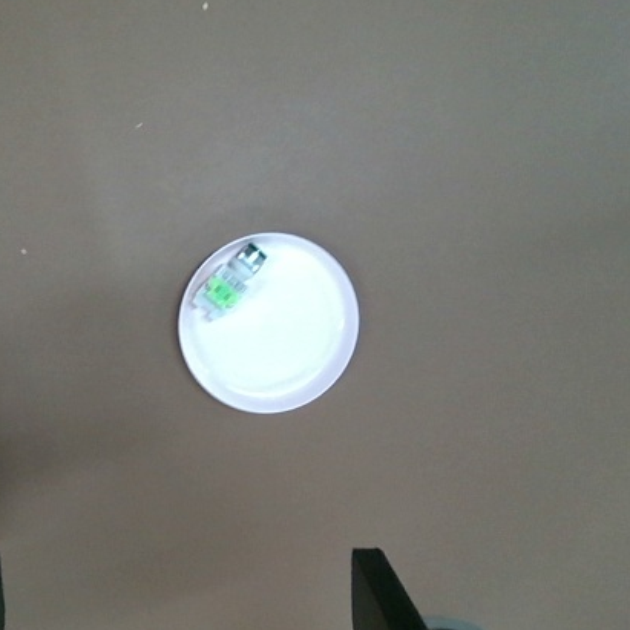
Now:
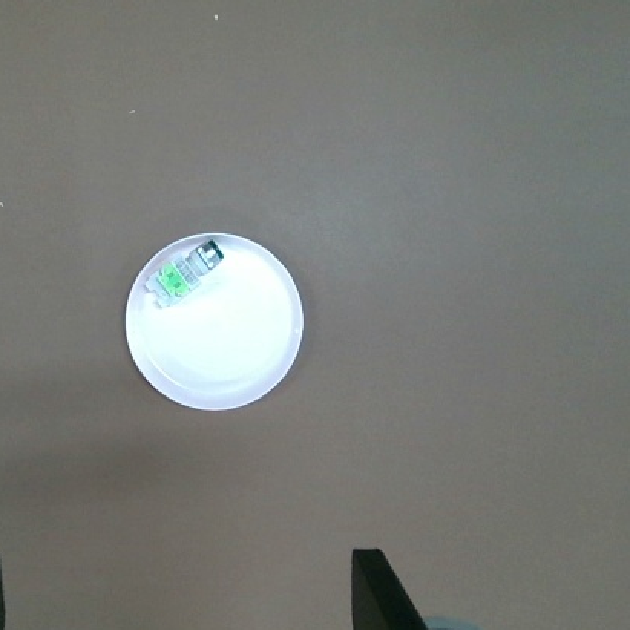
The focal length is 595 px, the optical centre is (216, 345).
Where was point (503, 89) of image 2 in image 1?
[513, 24]
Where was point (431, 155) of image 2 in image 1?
[452, 108]
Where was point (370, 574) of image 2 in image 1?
on the gripper
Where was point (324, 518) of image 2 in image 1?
[408, 488]
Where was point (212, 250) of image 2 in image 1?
[254, 253]
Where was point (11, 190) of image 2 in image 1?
[31, 235]
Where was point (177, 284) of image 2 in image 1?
[226, 296]
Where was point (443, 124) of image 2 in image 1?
[459, 74]
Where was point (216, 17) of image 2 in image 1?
[206, 6]
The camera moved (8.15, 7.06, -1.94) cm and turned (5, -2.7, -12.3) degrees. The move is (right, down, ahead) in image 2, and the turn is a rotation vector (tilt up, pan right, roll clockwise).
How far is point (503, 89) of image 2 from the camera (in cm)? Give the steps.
Same point in image 1: (513, 24)
Lens distortion: small
With the camera's turn undone = (513, 24) rotated by (-5, 2.7, 12.3) degrees = (593, 152)
Disparity in x = 593 - 503 = 90 px
Pixels from centre = 593 - 216 = 377 px
Depth = (focal length · move right - pixels from centre · move ahead) / disparity = (595 · 8.15 - 377 · (-1.94)) / 90 = (4849.25 - (-731.38)) / 90 = 5580.63 / 90 = 62.0 cm
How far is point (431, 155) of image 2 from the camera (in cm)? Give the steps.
Same point in image 1: (452, 108)
Lens distortion: small
With the camera's turn undone = (452, 108) rotated by (-5, 2.7, 12.3) degrees = (518, 219)
Disparity in x = 518 - 431 = 87 px
Pixels from centre = 518 - 216 = 302 px
Depth = (focal length · move right - pixels from centre · move ahead) / disparity = (595 · 8.15 - 302 · (-1.94)) / 87 = (4849.25 - (-585.88)) / 87 = 5435.13 / 87 = 62.5 cm
